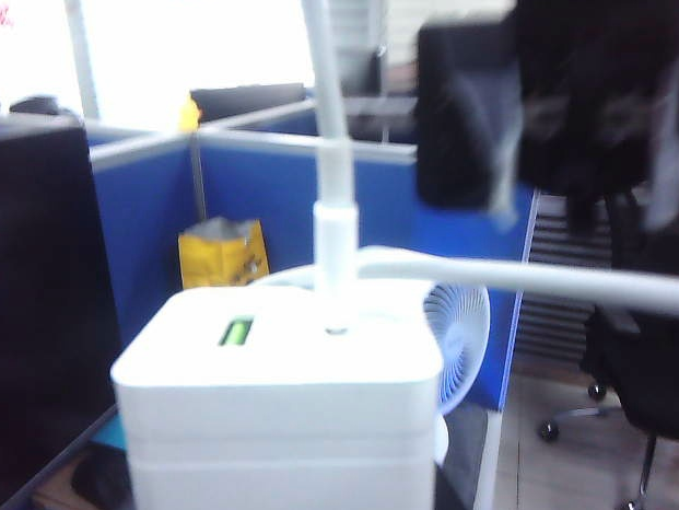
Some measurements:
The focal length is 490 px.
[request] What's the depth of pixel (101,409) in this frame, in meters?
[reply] 0.619 meters.
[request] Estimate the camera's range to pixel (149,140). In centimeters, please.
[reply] It's 83.7 centimeters away.
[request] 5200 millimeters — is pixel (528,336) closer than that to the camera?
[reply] yes
